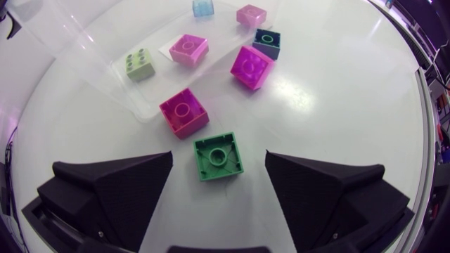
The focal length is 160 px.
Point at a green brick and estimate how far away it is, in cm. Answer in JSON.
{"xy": [219, 164], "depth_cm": 10.7}
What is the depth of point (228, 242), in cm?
10.2
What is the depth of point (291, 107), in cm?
14.9
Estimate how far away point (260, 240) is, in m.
0.100
